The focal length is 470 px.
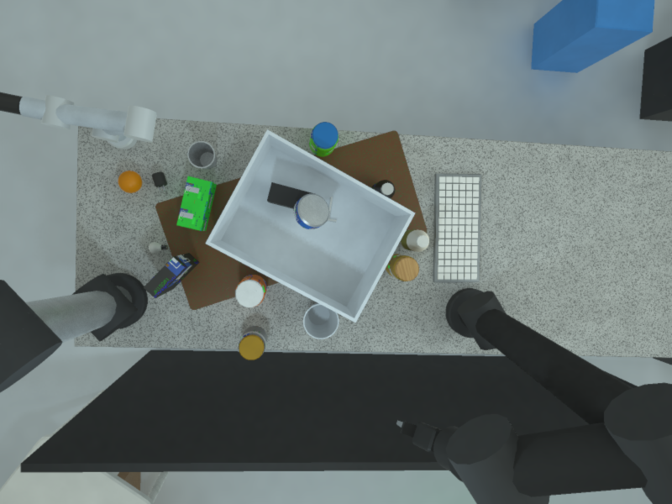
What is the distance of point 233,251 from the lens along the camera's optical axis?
116.3 cm

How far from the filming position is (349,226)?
50.82 inches

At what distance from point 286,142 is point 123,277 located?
21.60 inches

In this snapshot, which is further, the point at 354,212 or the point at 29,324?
the point at 354,212

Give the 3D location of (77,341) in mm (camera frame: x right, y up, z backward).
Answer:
(-679, -235, -1243)

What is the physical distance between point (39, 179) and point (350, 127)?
1289mm

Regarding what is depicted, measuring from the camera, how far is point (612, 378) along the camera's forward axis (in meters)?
0.69

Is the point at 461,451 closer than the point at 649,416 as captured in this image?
No

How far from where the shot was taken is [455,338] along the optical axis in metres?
1.34

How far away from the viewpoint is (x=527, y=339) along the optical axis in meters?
0.92

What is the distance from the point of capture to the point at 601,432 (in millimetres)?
596

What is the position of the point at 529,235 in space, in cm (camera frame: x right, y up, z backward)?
(55.0, 4.7, -134.4)

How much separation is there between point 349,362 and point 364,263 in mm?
754

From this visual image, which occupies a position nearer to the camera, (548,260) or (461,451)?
(461,451)

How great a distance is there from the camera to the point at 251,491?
205.9 cm

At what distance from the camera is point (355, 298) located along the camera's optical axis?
4.065 feet

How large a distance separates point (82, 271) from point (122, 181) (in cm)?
26.8
